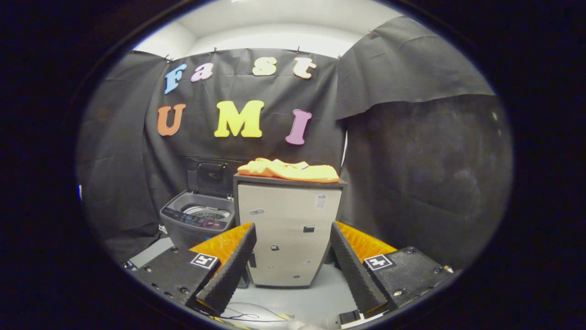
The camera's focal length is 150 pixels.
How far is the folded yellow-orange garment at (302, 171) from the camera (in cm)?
53.4
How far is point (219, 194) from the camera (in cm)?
70.3
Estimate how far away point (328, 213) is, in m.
0.535
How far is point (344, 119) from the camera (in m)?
1.041
